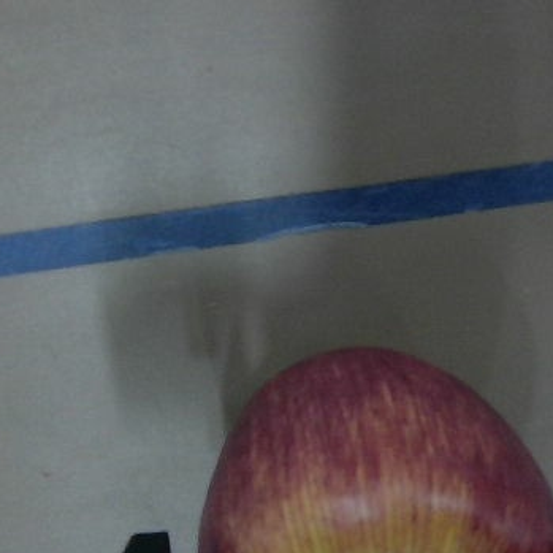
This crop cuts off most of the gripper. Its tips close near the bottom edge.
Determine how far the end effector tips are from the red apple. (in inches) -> About 1.4 inches.
